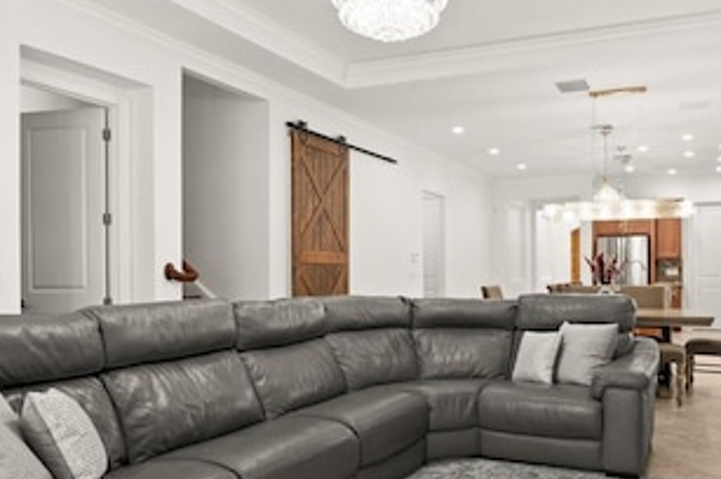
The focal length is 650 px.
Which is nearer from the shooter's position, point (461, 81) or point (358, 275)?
point (461, 81)

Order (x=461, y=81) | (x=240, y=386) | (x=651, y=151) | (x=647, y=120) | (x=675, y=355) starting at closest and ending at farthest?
1. (x=240, y=386)
2. (x=675, y=355)
3. (x=461, y=81)
4. (x=647, y=120)
5. (x=651, y=151)

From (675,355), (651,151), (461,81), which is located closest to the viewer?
(675,355)

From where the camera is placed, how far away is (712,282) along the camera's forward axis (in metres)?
11.2

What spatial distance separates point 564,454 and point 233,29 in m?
3.82

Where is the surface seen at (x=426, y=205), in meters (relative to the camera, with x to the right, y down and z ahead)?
(1.15, -0.55, 10.72)

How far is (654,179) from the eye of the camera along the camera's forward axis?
11.7 metres

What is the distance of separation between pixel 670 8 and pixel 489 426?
11.1 ft

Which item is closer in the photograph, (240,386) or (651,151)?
(240,386)

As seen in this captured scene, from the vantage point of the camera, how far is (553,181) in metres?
12.1

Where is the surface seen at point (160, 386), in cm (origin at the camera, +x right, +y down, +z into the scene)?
(-82, 63, 292)

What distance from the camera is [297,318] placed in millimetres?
3807

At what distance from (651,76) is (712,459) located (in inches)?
140

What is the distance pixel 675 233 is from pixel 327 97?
25.7 ft

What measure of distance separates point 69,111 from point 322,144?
8.24 feet

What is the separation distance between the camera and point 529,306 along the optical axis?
14.4 feet

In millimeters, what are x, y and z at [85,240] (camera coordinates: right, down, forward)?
(-2003, 22, 5250)

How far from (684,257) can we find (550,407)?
9298mm

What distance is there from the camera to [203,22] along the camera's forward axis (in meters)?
4.95

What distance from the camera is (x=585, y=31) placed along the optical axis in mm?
5230

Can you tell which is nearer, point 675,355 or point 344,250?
point 675,355

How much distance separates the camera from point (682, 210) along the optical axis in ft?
25.8

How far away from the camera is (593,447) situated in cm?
346
